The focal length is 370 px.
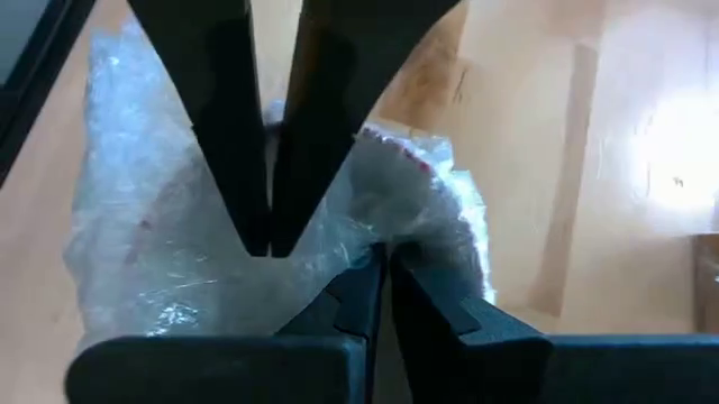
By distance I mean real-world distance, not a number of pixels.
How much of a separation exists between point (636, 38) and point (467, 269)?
0.348 ft

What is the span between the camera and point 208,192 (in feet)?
0.307

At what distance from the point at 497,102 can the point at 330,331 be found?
0.300 ft

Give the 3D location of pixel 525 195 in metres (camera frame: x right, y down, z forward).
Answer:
(0.052, -0.002, 0.114)

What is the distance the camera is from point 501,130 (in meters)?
0.115

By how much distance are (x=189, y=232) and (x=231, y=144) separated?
3.8 cm

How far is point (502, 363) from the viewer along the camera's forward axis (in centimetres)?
4.3

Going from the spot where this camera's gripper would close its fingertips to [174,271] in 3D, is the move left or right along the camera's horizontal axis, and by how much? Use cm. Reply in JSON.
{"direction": "left", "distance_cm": 5.8}

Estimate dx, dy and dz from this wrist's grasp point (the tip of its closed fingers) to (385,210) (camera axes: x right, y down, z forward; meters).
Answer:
(-0.004, -0.017, -0.013)

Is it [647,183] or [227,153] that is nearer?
[227,153]

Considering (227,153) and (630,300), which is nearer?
(227,153)

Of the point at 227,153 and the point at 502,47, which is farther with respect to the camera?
the point at 502,47

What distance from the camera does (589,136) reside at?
11.9 centimetres

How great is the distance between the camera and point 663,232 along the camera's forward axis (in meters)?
0.123

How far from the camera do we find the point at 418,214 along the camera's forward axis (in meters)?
0.093

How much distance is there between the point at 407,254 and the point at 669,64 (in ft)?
0.387

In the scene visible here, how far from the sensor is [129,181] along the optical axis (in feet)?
0.300

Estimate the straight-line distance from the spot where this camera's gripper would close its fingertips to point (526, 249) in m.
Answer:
0.042

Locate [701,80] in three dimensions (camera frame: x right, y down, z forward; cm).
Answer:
(12.2, -4.4, 12.8)

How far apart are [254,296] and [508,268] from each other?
0.076m

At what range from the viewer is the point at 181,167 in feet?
0.301

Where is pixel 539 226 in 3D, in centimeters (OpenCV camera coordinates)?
(5.7, 0.7, 11.5)

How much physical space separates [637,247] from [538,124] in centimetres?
5.4

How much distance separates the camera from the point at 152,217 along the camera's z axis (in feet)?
0.301
